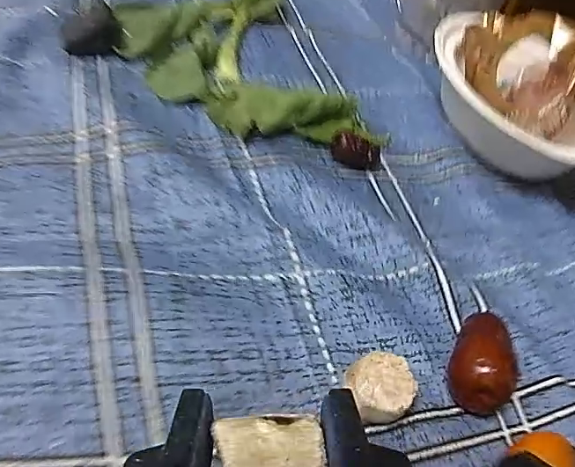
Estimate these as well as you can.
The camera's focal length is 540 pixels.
Q: Give me the range from the camera to pixel (52, 119). (in metres)
A: 0.245 m
Q: How far back from the orange seen at (541, 447) is the red-brown pear-shaped fruit seen at (482, 366) along the optical axis? (in metres)
A: 0.030 m
Q: Determine whether pixel (394, 62) or the small dark fruit seen at (356, 149) is closer to the camera.
A: the small dark fruit seen at (356, 149)
Q: What's the distance between the white bowl seen at (520, 137) and the red-brown pear-shaped fruit seen at (482, 366)? (in metres)
A: 0.165 m
Q: Estimate, in the real 3D scene, the distance from the orange seen at (541, 447) to the small dark fruit seen at (356, 149). (in metres)
A: 0.179 m
Q: what is distance of the white bowl seen at (520, 137) to the camera
(in metres)
A: 0.302 m
